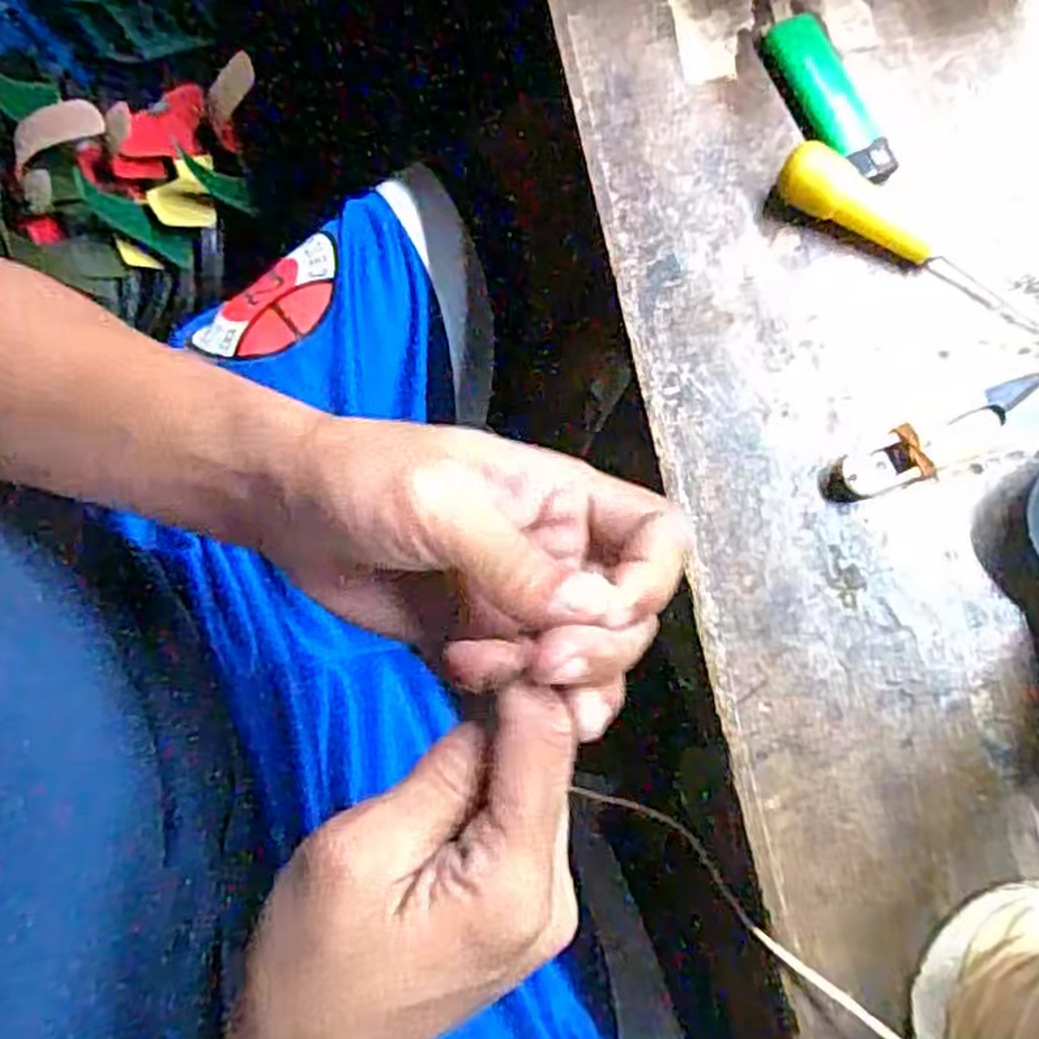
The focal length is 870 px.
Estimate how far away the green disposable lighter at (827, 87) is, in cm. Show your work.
Endpoints: (784, 18), (878, 183)
Real span ≈ 8.1 cm
Span in pixels = √((878 - 784)² + (183 - 18)²) = 190 px
Depth = focal length · real span / span in pixels = 870 · 8.1 / 190 = 37.1 cm
